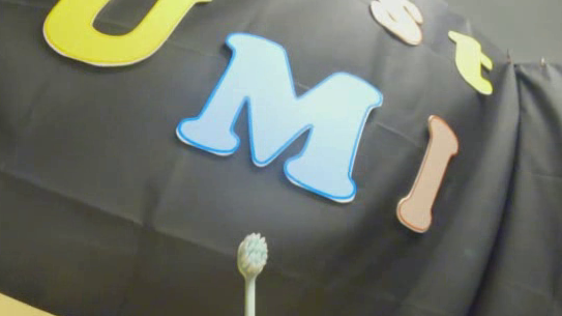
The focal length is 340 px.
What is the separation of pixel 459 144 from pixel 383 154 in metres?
0.329

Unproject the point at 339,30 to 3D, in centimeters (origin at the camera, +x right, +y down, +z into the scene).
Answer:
(16.3, -39.9, 83.4)

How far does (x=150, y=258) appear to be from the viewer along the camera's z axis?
570mm

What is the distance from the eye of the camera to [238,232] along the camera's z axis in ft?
2.122

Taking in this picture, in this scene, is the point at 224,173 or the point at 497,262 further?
the point at 497,262

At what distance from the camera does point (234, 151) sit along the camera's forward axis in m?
0.670

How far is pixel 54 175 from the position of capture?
0.520 metres

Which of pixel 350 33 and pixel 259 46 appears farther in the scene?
pixel 350 33

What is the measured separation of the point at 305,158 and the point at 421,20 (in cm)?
73.5

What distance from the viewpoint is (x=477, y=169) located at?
0.951 metres

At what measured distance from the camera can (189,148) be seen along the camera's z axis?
0.635 meters

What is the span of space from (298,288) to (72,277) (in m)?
0.478

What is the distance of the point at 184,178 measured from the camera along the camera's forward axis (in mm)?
623

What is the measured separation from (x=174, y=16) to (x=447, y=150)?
81.2 centimetres

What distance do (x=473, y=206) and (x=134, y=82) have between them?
3.306 ft

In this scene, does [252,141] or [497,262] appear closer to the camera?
[252,141]

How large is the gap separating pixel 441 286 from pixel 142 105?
95.9 cm

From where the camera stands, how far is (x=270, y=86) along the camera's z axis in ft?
2.375

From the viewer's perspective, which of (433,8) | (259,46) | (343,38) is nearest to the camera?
(259,46)

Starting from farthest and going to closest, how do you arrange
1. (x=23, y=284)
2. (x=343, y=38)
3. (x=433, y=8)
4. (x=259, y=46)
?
(x=433, y=8)
(x=343, y=38)
(x=259, y=46)
(x=23, y=284)

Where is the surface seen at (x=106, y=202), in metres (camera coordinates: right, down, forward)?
(-0.327, 0.084, 0.553)

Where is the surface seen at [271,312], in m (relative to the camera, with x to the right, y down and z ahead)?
(-0.015, 0.373, 0.638)

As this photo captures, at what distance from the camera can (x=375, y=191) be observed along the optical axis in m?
0.782
